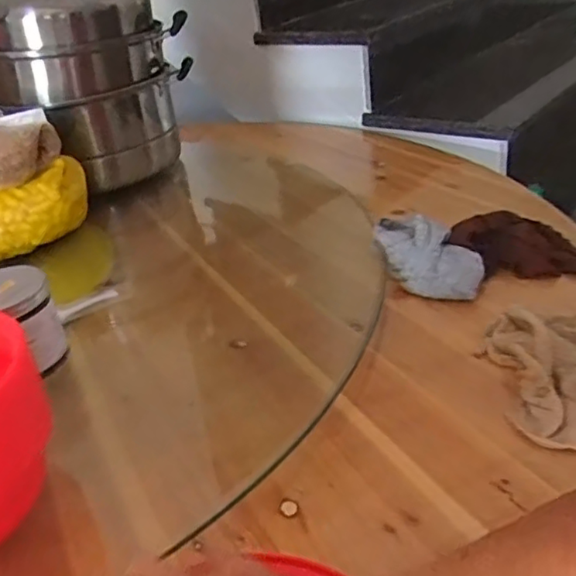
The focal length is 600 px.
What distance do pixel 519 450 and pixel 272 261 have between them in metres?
0.381

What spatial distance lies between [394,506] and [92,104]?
0.741 meters

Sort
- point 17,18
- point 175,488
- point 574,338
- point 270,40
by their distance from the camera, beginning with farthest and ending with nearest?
point 270,40
point 17,18
point 574,338
point 175,488

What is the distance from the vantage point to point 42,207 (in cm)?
77.6

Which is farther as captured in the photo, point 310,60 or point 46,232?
point 310,60

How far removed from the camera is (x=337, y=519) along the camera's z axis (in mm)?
444

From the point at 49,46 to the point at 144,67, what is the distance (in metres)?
0.148

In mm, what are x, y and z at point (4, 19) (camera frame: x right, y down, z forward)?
(-426, -402, 853)

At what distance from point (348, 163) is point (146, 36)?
1.357ft

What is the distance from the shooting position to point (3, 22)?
856 millimetres

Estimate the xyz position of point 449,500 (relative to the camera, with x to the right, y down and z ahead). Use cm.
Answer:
(11.5, 15.2, 45.0)

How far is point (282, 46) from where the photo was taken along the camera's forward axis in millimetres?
1193

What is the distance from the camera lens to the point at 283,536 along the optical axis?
438 millimetres

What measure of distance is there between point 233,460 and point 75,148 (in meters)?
0.643

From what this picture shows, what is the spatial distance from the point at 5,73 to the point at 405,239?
2.142 feet

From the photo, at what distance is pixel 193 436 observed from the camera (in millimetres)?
528

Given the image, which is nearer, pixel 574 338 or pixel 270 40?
pixel 574 338

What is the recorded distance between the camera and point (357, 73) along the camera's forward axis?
113.0 cm

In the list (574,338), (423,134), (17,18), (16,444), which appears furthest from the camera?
(423,134)

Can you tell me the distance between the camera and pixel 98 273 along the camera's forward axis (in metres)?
0.907

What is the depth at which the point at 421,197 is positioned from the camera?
88.9 cm

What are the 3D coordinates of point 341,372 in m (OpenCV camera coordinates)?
(0.049, 0.078, 0.576)

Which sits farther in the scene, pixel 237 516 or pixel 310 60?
pixel 310 60
